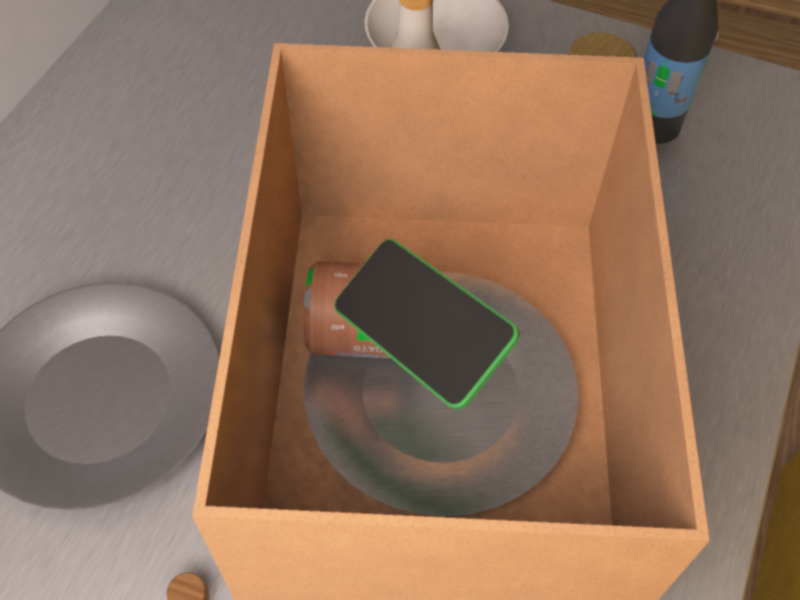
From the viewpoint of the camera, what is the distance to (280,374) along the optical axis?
841mm

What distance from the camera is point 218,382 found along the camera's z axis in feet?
1.95

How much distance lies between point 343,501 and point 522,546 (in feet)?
0.81

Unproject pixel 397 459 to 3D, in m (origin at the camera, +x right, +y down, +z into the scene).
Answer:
(-0.002, 0.135, 0.793)

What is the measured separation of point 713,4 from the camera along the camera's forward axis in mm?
871

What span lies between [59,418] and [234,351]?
280mm

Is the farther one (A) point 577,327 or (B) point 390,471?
(A) point 577,327

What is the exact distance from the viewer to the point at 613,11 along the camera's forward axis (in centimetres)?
209.4

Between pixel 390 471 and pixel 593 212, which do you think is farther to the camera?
pixel 593 212

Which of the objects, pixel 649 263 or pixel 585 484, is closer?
pixel 649 263

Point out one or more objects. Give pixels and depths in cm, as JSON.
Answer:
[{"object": "plate", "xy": [101, 394], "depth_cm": 83.1}]

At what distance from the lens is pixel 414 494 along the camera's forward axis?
770 millimetres

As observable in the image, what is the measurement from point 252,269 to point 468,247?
0.30m

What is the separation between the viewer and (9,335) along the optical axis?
0.84 meters

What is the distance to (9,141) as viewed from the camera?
99.7 cm

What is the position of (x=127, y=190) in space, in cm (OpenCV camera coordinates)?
(-27.9, -11.2, 96.2)

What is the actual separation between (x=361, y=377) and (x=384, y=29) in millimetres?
446

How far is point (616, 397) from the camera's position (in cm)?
77.6
